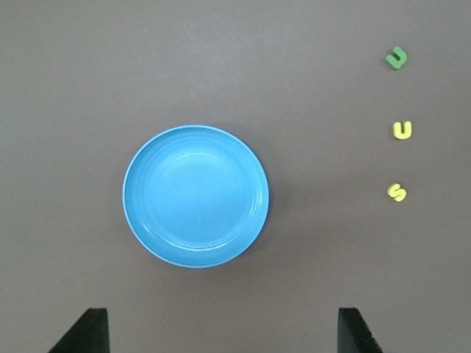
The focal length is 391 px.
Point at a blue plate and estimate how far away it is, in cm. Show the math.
Pixel: (196, 196)
Edges: (122, 196), (269, 196)
Span in the image = 269 - 122 = 147 px
Real span ≈ 19.9 cm
Depth = focal length · real span / span in the image = 391 · 19.9 / 147 = 52.9 cm
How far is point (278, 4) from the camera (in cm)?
51.7
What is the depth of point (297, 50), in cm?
52.6
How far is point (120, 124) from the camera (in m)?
0.54
